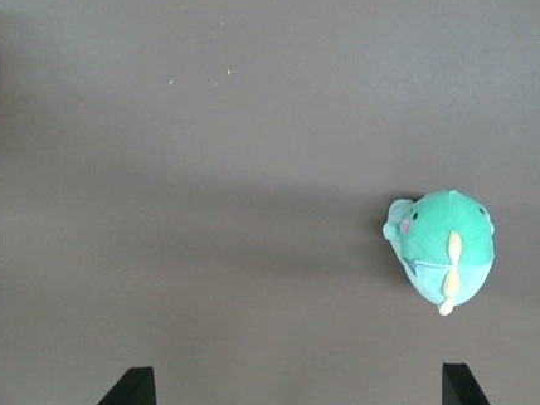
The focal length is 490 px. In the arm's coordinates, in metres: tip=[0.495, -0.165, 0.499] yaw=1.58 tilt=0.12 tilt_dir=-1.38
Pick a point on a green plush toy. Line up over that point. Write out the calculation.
Green plush toy: pixel (438, 235)
Going straight down, the gripper lands at: (362, 190)
Offset right in the image ≈ 0.082 m
Offset up in the image ≈ -0.023 m
Image right, in the arm's axes = (cos(yaw), sin(yaw)) = (cos(1.58), sin(1.58)) = (-0.009, 1.000)
Image up, in the arm's axes = (-sin(yaw), cos(yaw)) = (-1.000, -0.009)
Move = offset right * image right + offset up * image up = 0.082 * (-0.009, 1.000) + (-0.023) * (-1.000, -0.009) = (0.022, 0.082) m
Target = tip + move = (0.495, -0.165) + (0.022, 0.082) = (0.517, -0.083) m
Distance to move = sqrt(0.022^2 + 0.082^2) = 0.085 m
Lined up before the move (within 0.02 m)? 0.085 >= 0.02, so no
